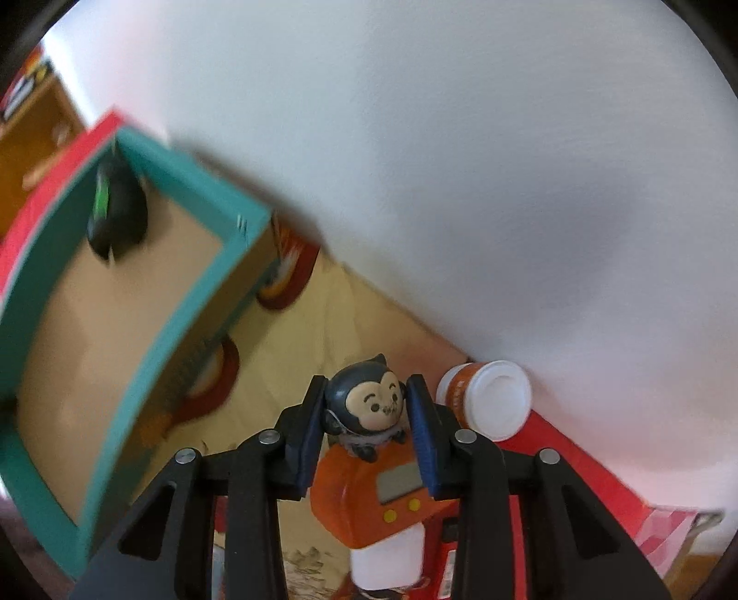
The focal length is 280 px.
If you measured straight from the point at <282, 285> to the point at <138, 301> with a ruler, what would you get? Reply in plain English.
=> In the real scene, the point at <282, 285> and the point at <138, 301> are separated by 10.7 cm, point to point.
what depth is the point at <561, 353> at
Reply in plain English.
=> Looking through the camera, the point at <561, 353> is about 10.3 cm away.
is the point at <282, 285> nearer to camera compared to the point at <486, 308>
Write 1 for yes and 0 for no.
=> 0
